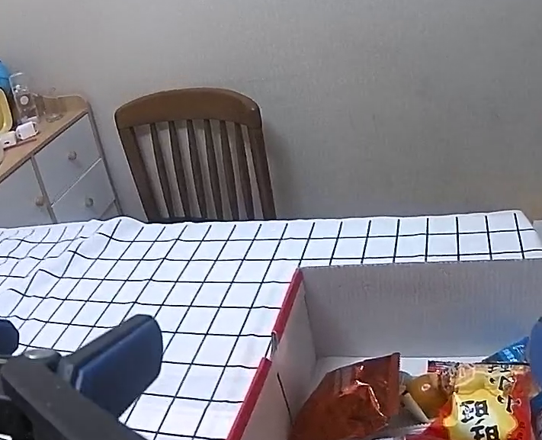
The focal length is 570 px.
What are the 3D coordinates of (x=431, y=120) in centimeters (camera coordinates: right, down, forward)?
(38.1, -23.8, 130.1)

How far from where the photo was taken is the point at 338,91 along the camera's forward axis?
1.314 metres

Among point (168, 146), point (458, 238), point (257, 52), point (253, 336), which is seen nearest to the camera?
point (253, 336)

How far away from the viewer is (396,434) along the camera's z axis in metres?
0.394

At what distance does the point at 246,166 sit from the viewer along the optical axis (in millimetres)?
1363

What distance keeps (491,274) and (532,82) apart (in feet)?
3.117

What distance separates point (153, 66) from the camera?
137.5 centimetres

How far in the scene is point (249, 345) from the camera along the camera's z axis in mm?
564

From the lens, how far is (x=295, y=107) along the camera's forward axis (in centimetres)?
135.3

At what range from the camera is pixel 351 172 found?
1.410 meters

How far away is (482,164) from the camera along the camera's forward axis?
52.25 inches

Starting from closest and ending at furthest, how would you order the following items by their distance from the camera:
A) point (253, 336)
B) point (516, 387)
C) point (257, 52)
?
point (516, 387) → point (253, 336) → point (257, 52)

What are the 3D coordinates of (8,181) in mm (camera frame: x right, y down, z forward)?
(-566, -76, 1128)

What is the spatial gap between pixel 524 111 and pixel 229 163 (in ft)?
2.398

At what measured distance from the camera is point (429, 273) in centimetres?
45.0

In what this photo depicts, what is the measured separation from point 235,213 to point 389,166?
0.405 metres

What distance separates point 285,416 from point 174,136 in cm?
111.1

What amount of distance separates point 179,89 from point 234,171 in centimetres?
24.4

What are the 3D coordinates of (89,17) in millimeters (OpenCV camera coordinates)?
(-477, -505, 1341)

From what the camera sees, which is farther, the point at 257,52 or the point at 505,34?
the point at 257,52

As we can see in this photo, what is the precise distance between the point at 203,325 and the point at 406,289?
0.242 m

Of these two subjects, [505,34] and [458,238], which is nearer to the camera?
[458,238]

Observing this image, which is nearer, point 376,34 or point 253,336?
point 253,336
